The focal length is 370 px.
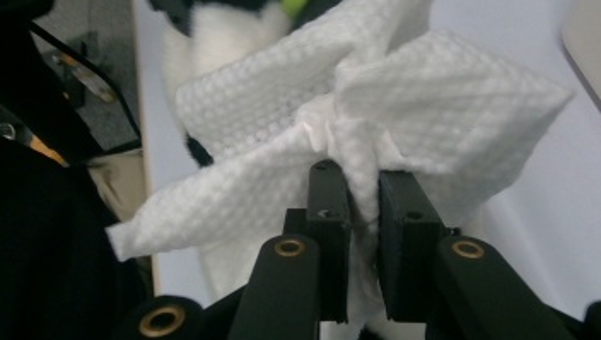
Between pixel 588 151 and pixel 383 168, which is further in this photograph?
pixel 588 151

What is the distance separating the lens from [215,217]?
0.10 m

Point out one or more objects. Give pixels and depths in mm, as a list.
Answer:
- wipe [436, 93]: 87 mm

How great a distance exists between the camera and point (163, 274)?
0.836 ft

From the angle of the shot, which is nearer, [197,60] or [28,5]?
[197,60]

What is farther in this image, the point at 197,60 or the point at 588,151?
the point at 588,151

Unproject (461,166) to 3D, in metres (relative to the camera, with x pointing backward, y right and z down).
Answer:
(-0.091, 0.041, -0.001)

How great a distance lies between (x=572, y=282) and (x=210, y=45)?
23.1cm

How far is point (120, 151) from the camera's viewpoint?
53.3 centimetres

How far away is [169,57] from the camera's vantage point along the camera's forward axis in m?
0.16

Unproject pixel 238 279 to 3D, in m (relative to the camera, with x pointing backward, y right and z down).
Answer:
(-0.112, -0.018, 0.032)

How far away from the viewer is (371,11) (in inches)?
3.57

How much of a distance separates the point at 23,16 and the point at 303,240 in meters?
0.43

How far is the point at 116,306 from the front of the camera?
0.34m

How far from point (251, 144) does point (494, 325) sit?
0.257 ft

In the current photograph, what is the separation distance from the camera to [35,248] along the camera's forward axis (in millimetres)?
323

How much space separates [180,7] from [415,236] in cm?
12.9

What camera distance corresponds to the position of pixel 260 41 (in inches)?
5.69
